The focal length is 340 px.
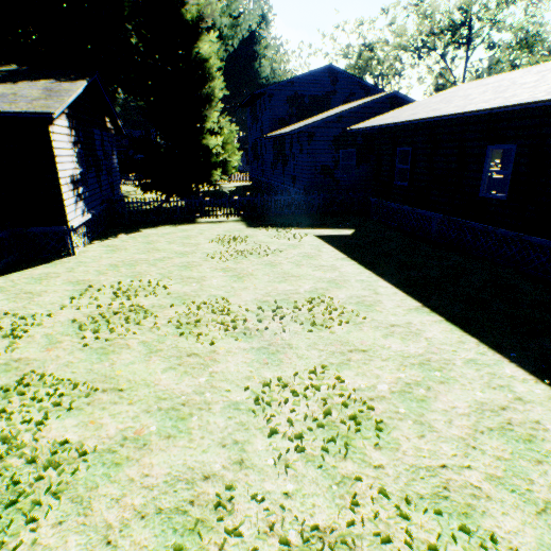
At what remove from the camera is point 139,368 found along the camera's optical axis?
18.7ft

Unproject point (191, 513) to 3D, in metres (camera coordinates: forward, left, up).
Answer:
(3.45, 0.82, -2.33)

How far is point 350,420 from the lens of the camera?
14.9 feet

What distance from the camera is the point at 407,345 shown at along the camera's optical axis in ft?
20.4

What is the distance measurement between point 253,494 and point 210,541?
1.78ft

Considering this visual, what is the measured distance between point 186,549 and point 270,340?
3.64 metres

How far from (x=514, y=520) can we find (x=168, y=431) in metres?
3.84

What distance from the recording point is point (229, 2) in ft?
86.7

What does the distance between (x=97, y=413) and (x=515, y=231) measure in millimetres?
11322

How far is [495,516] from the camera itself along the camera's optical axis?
3340 mm

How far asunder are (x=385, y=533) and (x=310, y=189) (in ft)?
61.3

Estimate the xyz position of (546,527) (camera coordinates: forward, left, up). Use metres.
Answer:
(3.24, -2.56, -2.37)

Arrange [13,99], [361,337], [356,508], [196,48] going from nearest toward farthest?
1. [356,508]
2. [361,337]
3. [13,99]
4. [196,48]

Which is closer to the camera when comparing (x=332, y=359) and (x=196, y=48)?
(x=332, y=359)

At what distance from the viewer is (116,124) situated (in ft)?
63.4

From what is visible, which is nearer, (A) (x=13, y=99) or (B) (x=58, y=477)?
(B) (x=58, y=477)

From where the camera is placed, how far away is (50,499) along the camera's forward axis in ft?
11.9

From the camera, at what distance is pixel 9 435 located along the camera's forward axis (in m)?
4.41

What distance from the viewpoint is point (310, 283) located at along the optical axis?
9.17 meters

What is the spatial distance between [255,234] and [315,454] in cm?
1156

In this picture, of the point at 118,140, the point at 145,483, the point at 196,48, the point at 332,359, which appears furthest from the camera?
the point at 118,140

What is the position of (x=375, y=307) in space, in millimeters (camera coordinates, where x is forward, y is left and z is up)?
(7753, -2295, -719)
